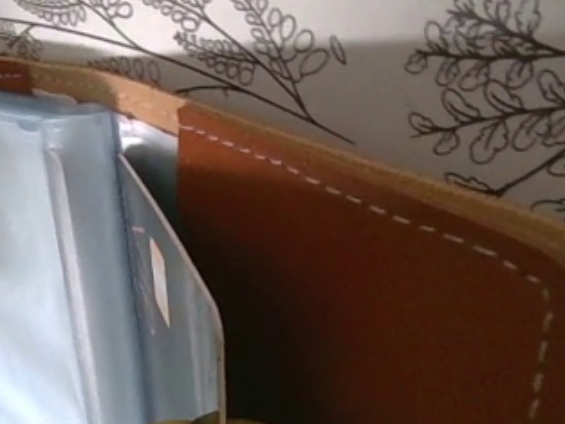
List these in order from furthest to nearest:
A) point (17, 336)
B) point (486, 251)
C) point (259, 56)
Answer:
point (17, 336)
point (259, 56)
point (486, 251)

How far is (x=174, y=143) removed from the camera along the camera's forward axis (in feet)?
0.343

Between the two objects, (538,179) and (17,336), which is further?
(17,336)

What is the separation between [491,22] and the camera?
0.079m

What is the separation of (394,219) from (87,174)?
0.053 meters

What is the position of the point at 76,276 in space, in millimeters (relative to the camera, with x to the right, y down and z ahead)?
(-35, 11, 116)

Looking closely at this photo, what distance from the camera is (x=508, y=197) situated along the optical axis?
8.6 cm

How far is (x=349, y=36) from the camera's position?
8.9cm

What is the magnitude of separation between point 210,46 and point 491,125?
41 millimetres

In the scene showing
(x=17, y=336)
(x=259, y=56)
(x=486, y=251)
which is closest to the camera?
(x=486, y=251)

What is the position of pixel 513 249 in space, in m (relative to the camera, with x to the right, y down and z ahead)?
(0.023, 0.004, 0.075)

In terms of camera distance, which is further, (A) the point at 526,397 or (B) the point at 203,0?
(B) the point at 203,0

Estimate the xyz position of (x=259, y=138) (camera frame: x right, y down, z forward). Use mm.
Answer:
(-3, -10, 92)

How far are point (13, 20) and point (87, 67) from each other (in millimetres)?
21

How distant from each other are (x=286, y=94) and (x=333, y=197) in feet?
0.062

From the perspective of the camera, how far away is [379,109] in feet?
0.296

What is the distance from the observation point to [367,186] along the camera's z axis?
0.083 m

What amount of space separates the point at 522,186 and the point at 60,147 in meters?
0.067

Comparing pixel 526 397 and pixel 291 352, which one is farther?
pixel 291 352

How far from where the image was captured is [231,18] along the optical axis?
9.7 cm

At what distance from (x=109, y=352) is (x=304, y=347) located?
0.042 metres

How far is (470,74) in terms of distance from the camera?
82mm

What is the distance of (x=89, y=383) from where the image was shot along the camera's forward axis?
0.124 meters
